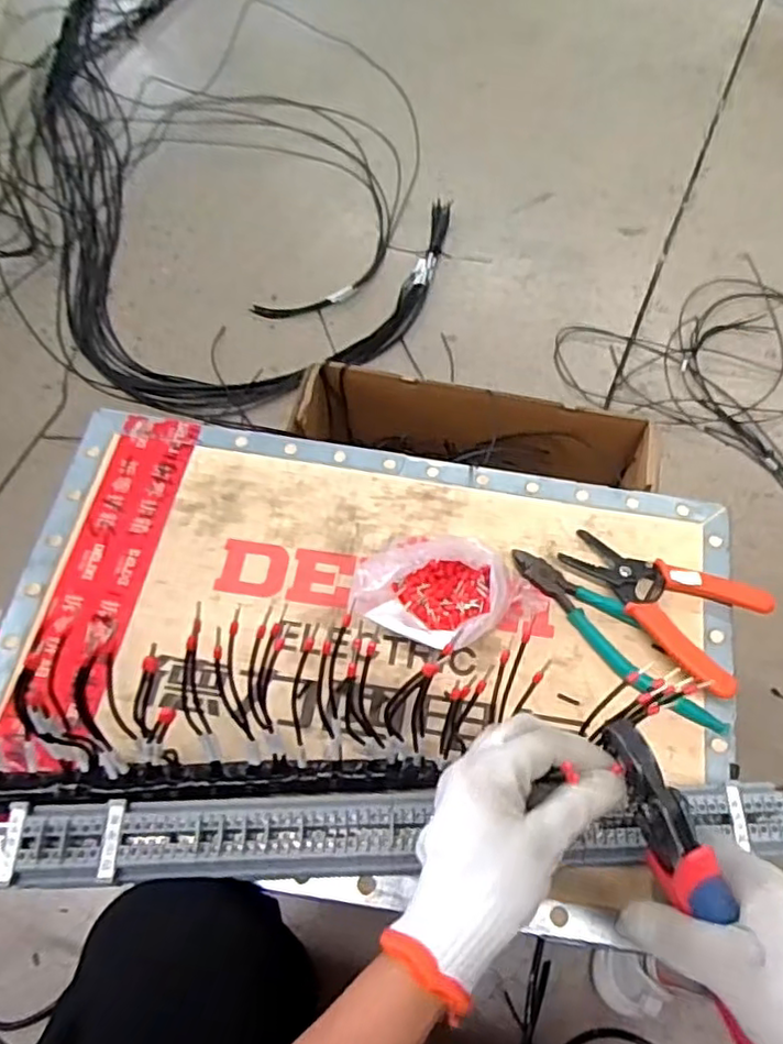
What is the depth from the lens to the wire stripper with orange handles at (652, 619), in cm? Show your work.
Edge pixels: (579, 529), (765, 615)
True span parallel to the image plane ≈ 14.6 cm
Apparent span = √((765 − 579)² + (615 − 529)²) = 205 px
Focal length ≈ 700 px
Depth = focal length × true span / apparent span = 700 × 14.6 / 205 = 49.9 cm
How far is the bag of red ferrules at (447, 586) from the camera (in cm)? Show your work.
Edge pixels: (349, 607), (545, 607)
True span parallel to the image plane ≈ 13.2 cm
Apparent span = 545 − 349 = 196 px
Depth = focal length × true span / apparent span = 700 × 13.2 / 196 = 47.1 cm
